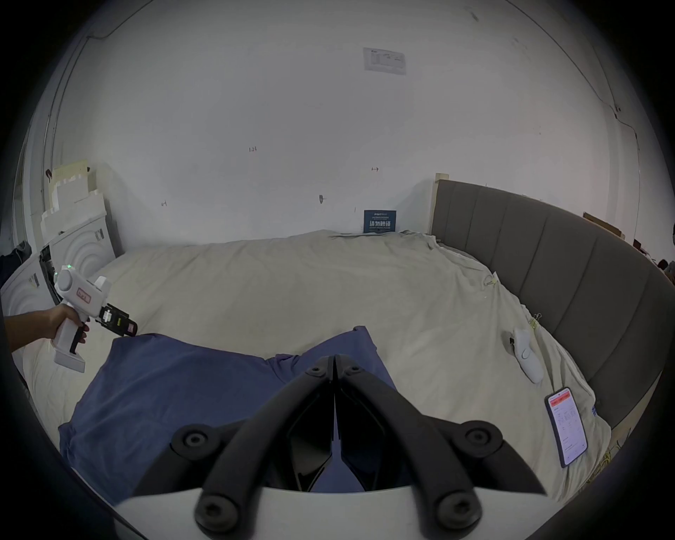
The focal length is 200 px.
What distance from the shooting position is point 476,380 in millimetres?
263

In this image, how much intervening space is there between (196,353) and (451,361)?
0.487 m

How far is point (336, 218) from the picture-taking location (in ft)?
3.339

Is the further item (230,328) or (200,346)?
(230,328)

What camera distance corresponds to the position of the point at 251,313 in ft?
1.439

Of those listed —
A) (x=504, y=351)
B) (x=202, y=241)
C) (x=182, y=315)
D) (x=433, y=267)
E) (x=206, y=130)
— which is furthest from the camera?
(x=202, y=241)

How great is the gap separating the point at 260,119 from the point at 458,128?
1.057m

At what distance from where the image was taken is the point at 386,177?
3.058ft

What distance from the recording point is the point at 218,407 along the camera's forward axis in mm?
229

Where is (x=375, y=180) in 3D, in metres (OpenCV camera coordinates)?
(0.193, -0.456, 0.939)

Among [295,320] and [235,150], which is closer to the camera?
[295,320]

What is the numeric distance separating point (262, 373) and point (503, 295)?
60.6 cm

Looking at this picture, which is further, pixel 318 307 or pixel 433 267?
pixel 433 267

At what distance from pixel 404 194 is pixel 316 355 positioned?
942 millimetres

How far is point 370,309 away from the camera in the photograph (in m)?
0.448

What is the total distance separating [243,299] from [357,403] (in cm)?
48.9

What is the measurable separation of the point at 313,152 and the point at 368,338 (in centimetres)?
87.6

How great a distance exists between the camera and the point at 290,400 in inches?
2.49

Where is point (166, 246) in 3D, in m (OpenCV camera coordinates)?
(-1.069, -0.150, 0.937)

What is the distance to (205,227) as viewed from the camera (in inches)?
38.20

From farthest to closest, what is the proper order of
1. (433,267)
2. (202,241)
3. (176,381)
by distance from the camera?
1. (202,241)
2. (433,267)
3. (176,381)

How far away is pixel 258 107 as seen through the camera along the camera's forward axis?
0.716 m

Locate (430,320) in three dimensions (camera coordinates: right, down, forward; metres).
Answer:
(0.205, 0.110, 0.402)
